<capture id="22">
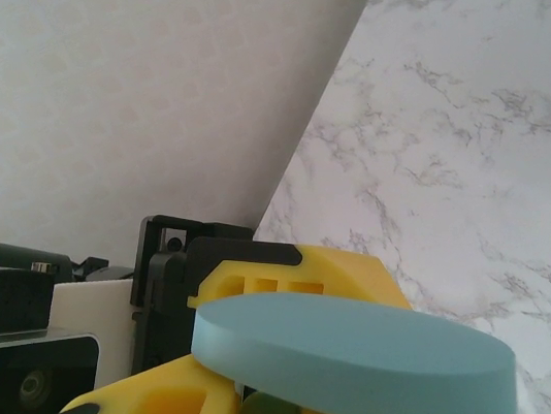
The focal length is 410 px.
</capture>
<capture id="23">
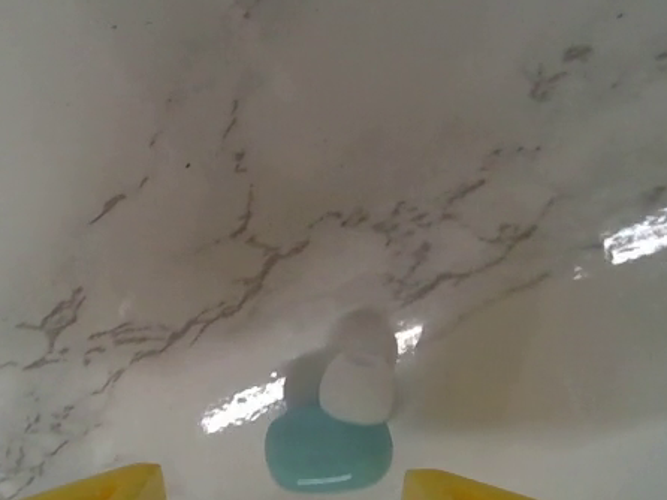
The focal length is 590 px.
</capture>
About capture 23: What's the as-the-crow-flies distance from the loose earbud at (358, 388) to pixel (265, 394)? Estimated: 18 millimetres.
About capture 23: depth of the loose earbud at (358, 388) 98 millimetres from the camera.
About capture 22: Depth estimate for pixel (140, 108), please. Estimated at 608 millimetres.
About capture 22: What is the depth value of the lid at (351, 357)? That's 57 millimetres.
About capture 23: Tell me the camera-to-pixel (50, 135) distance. Approximately 91 millimetres.
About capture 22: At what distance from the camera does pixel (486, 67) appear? Roughly 444 millimetres from the viewpoint.
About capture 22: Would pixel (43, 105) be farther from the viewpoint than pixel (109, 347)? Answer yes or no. yes
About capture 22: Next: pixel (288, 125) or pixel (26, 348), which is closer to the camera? Pretty sure it's pixel (26, 348).
